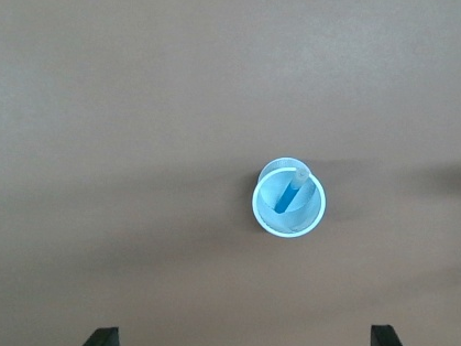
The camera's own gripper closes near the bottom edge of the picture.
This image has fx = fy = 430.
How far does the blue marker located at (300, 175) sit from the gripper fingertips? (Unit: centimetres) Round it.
38 cm in a straight line.
